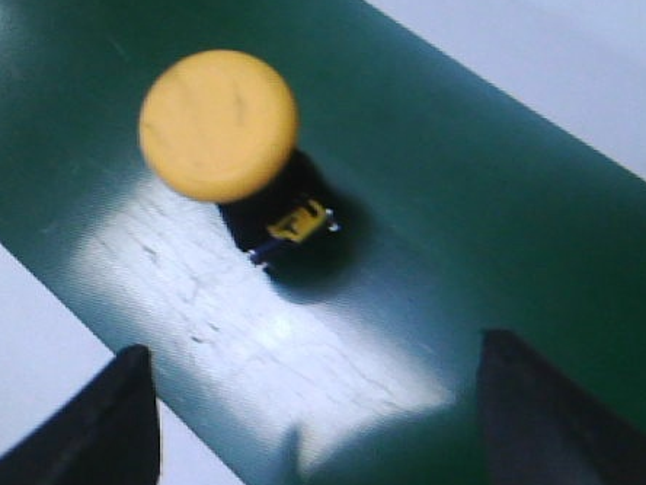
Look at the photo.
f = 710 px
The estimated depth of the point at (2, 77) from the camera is 0.263 metres.
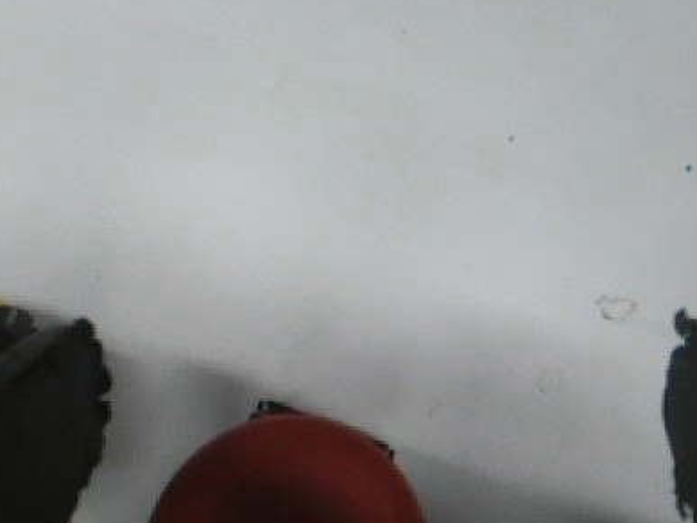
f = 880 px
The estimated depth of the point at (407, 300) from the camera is 0.202 metres.
